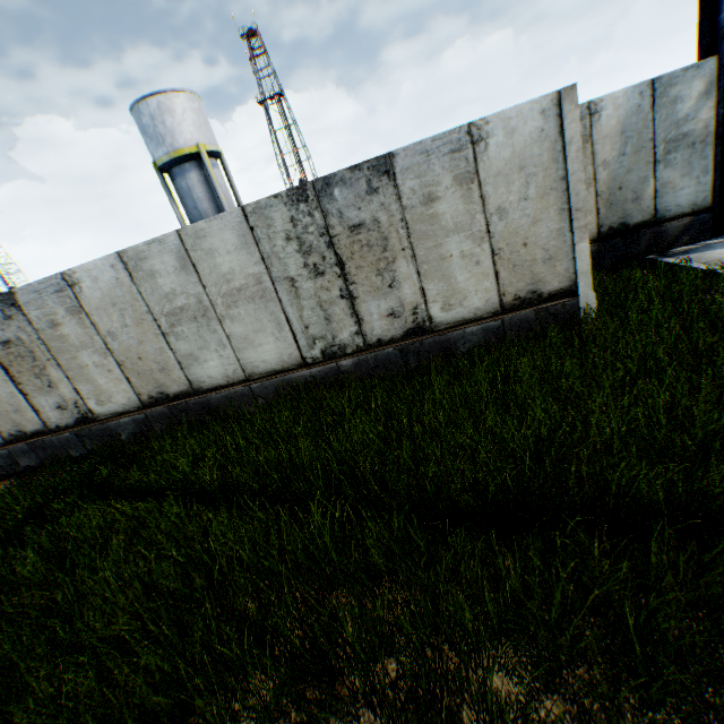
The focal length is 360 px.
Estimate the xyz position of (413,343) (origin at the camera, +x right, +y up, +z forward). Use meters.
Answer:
(0.93, 0.34, 6.54)

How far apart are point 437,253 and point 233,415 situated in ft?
16.0

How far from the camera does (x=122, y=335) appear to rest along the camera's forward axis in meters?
6.95

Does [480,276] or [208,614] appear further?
[480,276]

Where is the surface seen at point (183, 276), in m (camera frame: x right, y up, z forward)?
(-3.15, 1.51, 6.41)

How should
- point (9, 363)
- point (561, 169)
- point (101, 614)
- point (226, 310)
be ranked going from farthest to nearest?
point (9, 363)
point (226, 310)
point (561, 169)
point (101, 614)

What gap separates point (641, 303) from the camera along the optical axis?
238 inches

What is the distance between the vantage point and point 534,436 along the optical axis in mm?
3980

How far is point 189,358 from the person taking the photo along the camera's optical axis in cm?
704

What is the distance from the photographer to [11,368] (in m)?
7.44

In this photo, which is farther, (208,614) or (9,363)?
(9,363)

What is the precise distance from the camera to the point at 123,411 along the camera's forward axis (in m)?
7.65

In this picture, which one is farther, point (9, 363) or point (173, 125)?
point (173, 125)

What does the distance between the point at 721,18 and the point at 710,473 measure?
31.1 ft

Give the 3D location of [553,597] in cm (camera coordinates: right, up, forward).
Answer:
(134, -165, 254)

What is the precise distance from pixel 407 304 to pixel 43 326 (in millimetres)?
7001

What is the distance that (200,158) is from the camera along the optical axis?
22.3 m

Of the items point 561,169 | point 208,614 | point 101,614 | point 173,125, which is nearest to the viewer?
point 208,614

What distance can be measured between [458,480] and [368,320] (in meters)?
3.52

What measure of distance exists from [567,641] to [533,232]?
529cm

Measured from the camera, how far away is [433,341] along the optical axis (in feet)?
21.3

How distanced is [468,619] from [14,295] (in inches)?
353

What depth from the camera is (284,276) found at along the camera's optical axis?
6.28m
